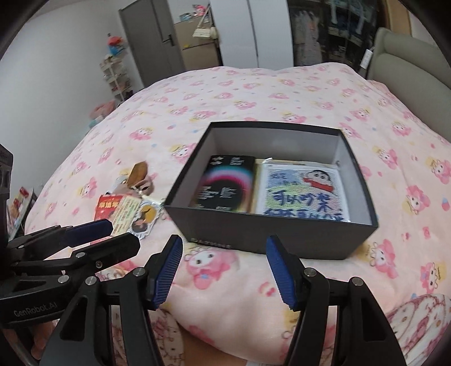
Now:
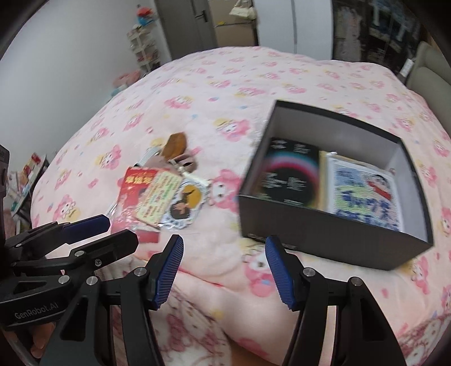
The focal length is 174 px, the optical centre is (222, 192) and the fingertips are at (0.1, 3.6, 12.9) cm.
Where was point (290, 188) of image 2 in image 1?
[221, 196]
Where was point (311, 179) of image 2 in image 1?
[243, 186]
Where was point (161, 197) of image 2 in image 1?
[125, 216]
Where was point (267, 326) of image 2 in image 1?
[210, 314]
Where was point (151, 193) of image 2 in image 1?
[118, 214]
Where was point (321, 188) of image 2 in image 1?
[254, 192]
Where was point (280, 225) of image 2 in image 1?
[213, 229]
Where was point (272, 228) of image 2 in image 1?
[208, 232]
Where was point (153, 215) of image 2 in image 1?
[119, 231]
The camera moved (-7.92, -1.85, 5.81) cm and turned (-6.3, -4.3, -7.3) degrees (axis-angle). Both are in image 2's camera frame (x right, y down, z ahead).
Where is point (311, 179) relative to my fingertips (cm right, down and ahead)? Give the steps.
In image 1: (243, 186)
Lens distortion: too large to triangulate
Depth by eye ≈ 25.4 cm
Right of the camera ≈ 14.3 cm
Down from the camera ≈ -2.1 cm
Offset = (right, down, depth) - fingertips = (14.3, -2.1, 25.4) - (0.1, 3.6, 12.9) = (14.2, -5.7, 12.5) cm
Between the fingers? no
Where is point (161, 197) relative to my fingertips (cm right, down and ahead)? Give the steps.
In image 1: (125, 216)
Lens distortion: too large to triangulate
Depth by eye ≈ 28.7 cm
Right of the camera ≈ -10.7 cm
Down from the camera ≈ 0.8 cm
Offset = (right, down, depth) - fingertips = (-10.7, 0.8, 28.7) - (0.1, 3.6, 12.9) = (-10.8, -2.8, 15.8) cm
Between the fingers? no
